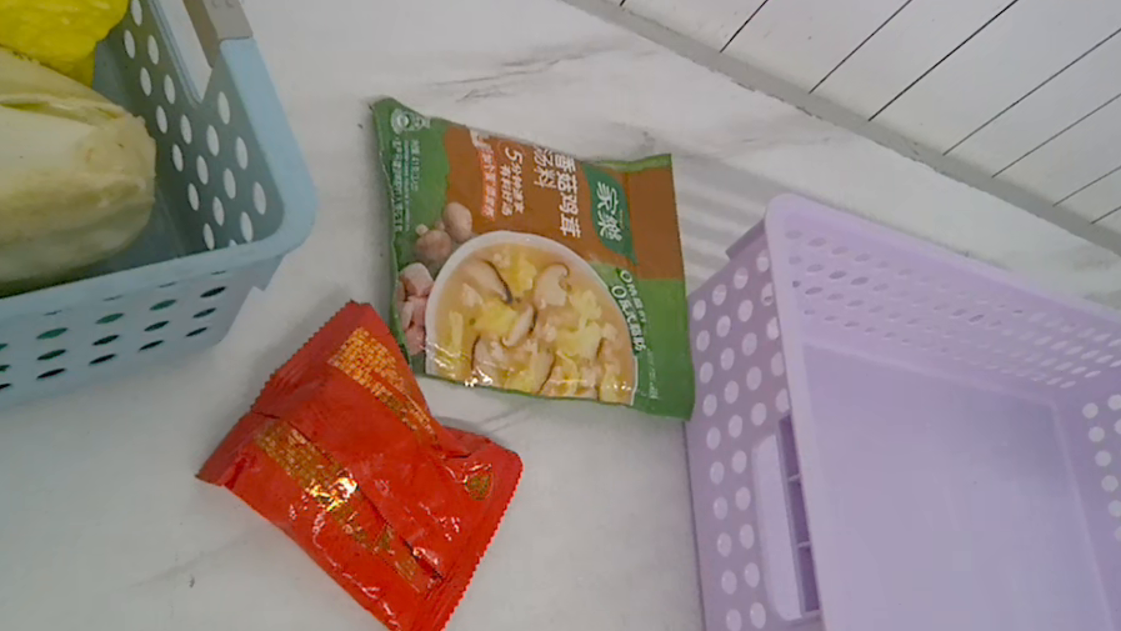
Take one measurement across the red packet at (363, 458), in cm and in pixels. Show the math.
Real size ≈ 9.7 cm
Edge pixels: (270, 379), (480, 557)
Size in the image = √((480 - 270)² + (557 - 379)²) = 275 px
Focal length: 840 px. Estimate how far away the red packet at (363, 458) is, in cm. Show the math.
Depth = focal length × real size / size in the image = 840 × 9.7 / 275 = 29.6 cm
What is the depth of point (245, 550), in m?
0.29
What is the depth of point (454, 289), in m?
0.34
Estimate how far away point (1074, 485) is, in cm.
52.0
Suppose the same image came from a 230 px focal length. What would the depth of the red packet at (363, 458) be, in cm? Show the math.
Depth = focal length × real size / size in the image = 230 × 9.7 / 275 = 8.1 cm
